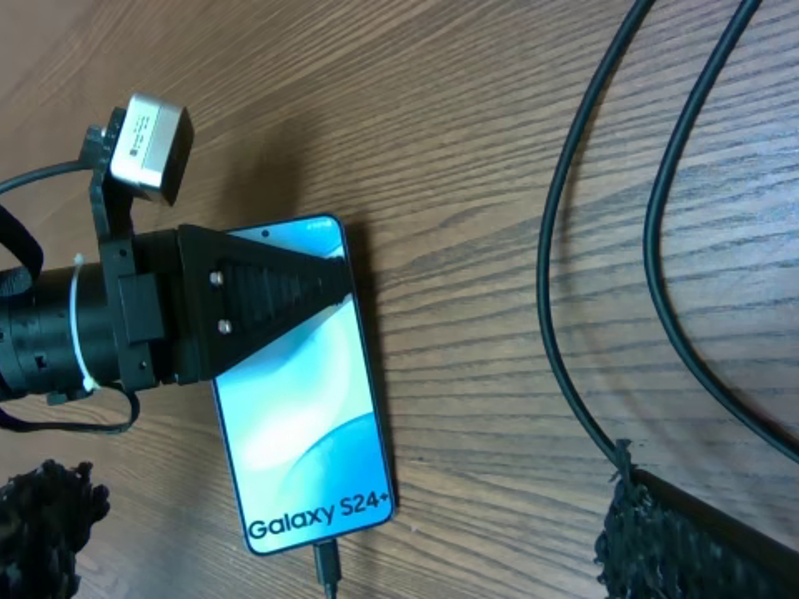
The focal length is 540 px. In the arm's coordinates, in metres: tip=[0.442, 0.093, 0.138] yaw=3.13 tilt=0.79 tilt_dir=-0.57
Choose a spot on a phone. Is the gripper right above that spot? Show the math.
Phone: pixel (297, 398)
Spot straight below the gripper: (605, 378)
Error right in the picture ≈ -0.137 m
Error up in the picture ≈ -0.023 m
Picture right, in the arm's axes = (cos(yaw), sin(yaw)) = (cos(3.13), sin(3.13)) = (-1.000, 0.012)
Picture up, in the arm's axes = (-sin(yaw), cos(yaw)) = (-0.012, -1.000)
Move = error right * picture right + error up * picture up = -0.137 * (-1.000, 0.012) + (-0.023) * (-0.012, -1.000) = (0.137, 0.021) m
New position = tip + move = (0.442, 0.093) + (0.137, 0.021) = (0.579, 0.114) m
Length of the move = sqrt(0.137^2 + 0.021^2) = 0.139 m
Lined up (within 0.02 m)? 0.139 >= 0.02, so no
